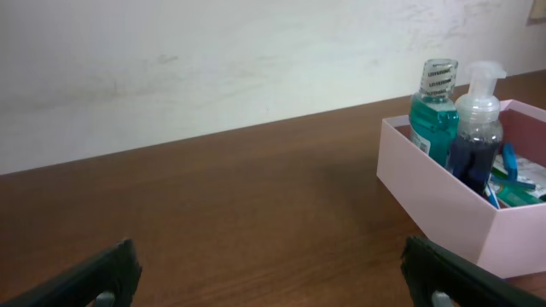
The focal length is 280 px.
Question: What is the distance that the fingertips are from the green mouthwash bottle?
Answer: Close to 11 in.

